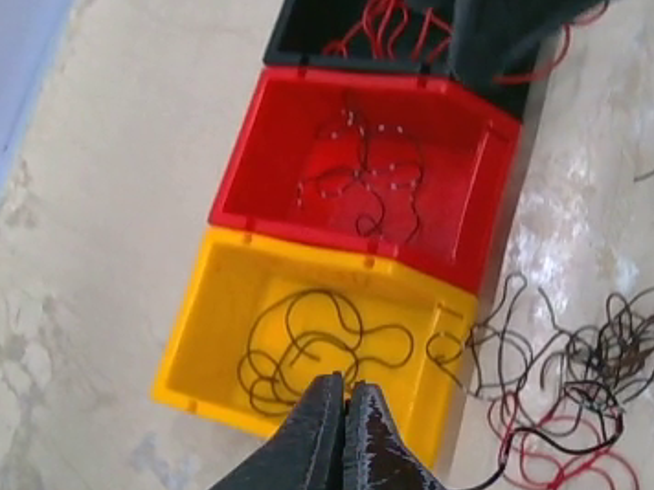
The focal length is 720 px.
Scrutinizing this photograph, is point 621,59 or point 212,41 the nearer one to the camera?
point 621,59

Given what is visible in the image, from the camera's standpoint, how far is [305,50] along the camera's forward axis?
1.757 feet

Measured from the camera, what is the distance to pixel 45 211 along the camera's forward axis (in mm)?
663

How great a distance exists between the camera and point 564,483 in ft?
1.363

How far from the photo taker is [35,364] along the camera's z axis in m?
0.610

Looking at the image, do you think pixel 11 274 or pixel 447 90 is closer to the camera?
pixel 447 90

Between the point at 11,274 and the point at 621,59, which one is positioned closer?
the point at 621,59

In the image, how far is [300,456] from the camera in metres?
0.100

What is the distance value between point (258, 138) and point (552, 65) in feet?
0.709

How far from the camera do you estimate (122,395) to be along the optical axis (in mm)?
566

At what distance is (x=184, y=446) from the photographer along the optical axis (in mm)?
529

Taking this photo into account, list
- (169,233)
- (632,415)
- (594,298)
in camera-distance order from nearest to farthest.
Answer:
(632,415)
(594,298)
(169,233)

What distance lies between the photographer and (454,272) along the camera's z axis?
44.0cm

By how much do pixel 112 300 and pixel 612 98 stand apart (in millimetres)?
415

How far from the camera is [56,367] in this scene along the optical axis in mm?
601

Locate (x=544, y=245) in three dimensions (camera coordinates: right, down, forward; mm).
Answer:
(145, 0, 468)

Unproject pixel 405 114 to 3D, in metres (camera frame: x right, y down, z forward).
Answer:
(0.054, -0.088, 0.489)

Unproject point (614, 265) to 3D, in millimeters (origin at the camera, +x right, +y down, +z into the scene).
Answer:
(184, 13, 445)

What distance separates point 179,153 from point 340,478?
552 mm

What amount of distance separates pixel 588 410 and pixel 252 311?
0.243 m

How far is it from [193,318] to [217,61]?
0.871 feet

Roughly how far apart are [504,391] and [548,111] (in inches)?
7.86

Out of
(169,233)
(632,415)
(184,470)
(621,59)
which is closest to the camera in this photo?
(632,415)
